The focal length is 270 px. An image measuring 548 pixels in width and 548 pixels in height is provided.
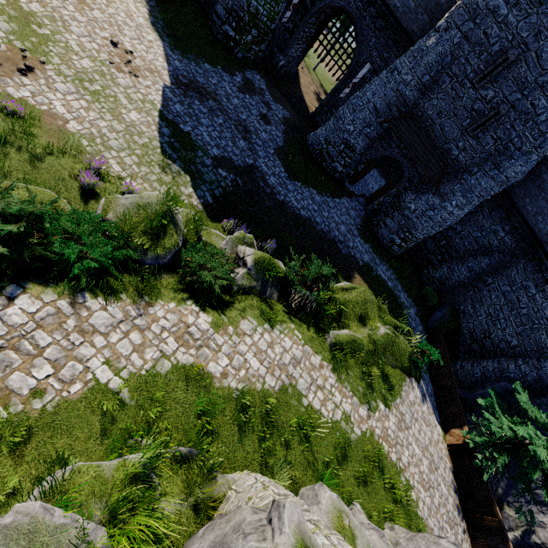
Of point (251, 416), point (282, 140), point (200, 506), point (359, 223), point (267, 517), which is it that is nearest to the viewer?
point (267, 517)

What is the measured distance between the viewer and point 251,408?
7.41 m

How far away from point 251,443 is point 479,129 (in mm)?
21215

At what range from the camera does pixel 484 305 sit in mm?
21172

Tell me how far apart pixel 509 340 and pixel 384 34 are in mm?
22987

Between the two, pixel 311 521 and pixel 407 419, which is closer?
pixel 311 521

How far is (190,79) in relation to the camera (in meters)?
15.8

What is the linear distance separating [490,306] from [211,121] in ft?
76.7

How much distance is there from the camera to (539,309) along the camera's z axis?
1839cm

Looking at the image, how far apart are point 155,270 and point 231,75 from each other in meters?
17.8

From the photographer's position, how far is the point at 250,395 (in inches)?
305

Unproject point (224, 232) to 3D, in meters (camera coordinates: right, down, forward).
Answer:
(-2.32, -1.96, 12.93)

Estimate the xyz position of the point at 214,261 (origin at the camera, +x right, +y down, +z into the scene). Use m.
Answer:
(-1.85, -0.39, 8.52)

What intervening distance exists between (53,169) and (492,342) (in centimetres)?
2677

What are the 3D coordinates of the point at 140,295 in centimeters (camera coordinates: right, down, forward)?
(-350, 57, 720)

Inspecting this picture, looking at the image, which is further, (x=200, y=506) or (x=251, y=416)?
(x=251, y=416)

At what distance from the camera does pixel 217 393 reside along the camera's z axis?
23.7ft

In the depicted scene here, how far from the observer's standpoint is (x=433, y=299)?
898 inches

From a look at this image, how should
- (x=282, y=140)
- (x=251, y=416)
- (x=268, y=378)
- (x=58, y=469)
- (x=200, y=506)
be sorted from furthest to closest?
(x=282, y=140) → (x=268, y=378) → (x=251, y=416) → (x=200, y=506) → (x=58, y=469)

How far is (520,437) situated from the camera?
12.8m

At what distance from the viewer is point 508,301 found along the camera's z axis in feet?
65.6

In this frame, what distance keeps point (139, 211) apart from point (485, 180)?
20.8 m

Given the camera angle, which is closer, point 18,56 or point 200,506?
point 200,506
